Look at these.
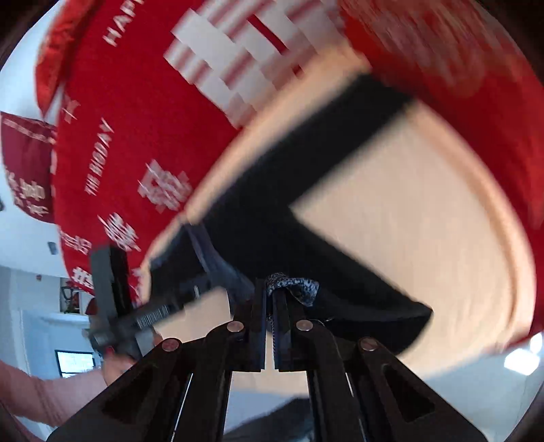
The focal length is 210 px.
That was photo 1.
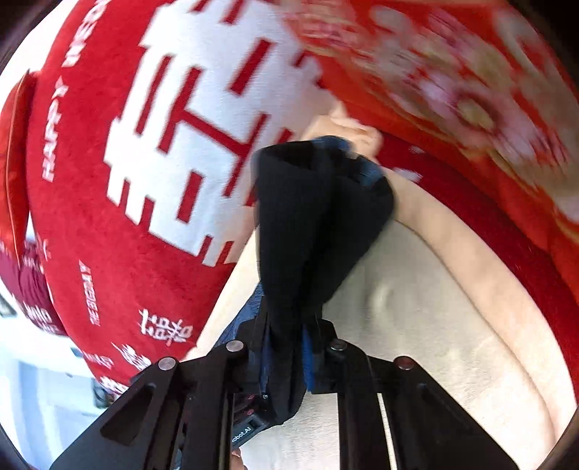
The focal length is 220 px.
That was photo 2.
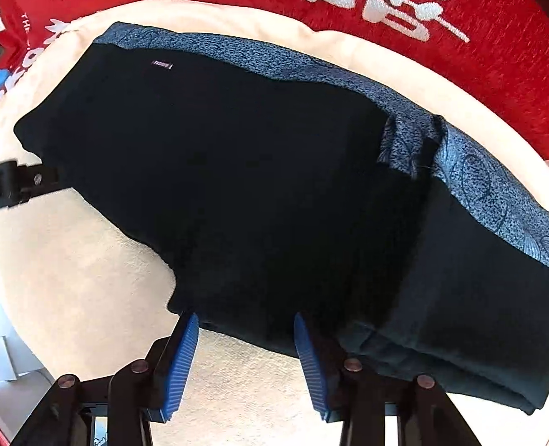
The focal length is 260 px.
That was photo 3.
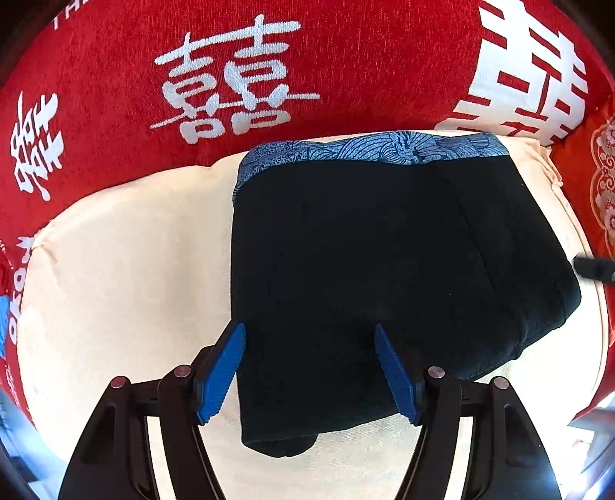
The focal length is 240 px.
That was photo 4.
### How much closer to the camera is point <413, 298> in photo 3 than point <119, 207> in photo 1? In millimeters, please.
463

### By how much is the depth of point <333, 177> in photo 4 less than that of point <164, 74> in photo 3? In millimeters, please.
45

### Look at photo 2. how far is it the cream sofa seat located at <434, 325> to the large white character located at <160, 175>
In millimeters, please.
318

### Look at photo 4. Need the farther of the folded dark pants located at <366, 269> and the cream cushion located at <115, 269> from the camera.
cream cushion

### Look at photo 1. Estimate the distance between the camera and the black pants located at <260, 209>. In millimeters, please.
335

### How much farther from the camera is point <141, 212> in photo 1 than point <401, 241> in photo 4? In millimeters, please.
450

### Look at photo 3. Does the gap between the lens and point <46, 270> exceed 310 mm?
No

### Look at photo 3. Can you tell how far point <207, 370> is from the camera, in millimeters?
153

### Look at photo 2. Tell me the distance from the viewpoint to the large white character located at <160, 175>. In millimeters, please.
244

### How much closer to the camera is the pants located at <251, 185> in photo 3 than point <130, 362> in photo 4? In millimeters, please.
33

